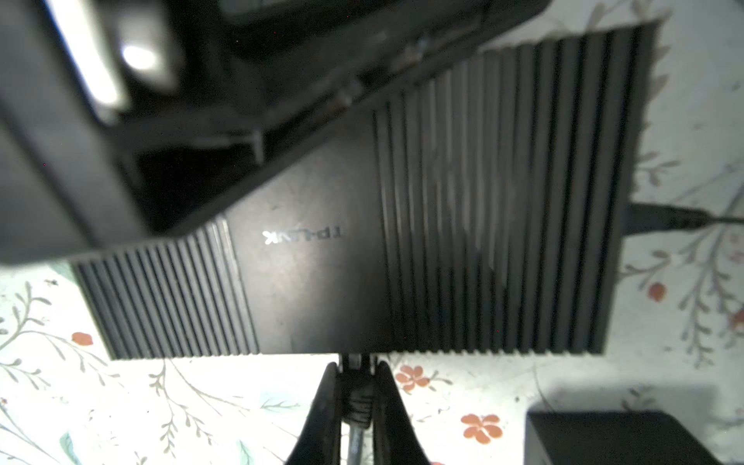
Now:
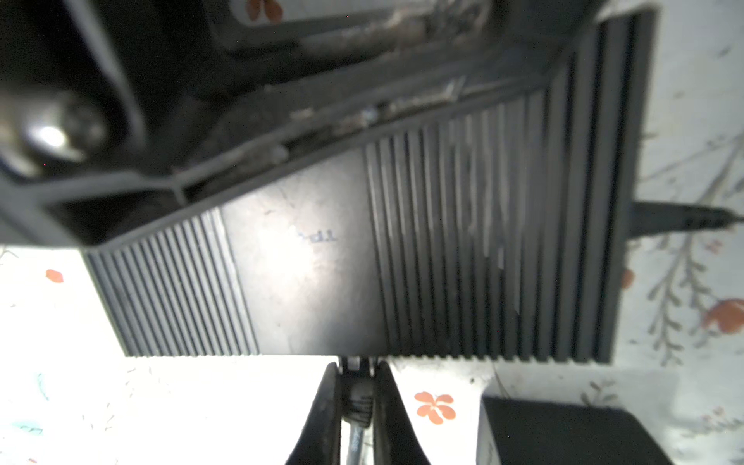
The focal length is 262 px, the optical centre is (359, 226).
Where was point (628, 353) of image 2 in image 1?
[663, 360]
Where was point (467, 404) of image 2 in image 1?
[513, 422]
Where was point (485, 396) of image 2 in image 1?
[530, 413]
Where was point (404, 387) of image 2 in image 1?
[450, 411]
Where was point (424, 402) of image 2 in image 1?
[471, 423]
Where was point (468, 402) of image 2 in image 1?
[514, 420]
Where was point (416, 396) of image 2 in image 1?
[462, 419]
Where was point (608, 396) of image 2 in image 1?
[647, 401]
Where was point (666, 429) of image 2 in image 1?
[704, 426]
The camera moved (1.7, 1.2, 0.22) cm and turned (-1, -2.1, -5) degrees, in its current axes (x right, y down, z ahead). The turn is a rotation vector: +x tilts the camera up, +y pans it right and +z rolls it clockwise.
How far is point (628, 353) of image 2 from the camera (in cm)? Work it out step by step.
Match in image 1: (663, 360)
Lens distortion: small, but non-square pixels can throw off triangulation
Depth: about 8.4 cm
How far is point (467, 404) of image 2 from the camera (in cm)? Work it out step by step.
Match in image 1: (513, 422)
Lens distortion: small, but non-square pixels can throw off triangulation
Depth: about 10.1 cm
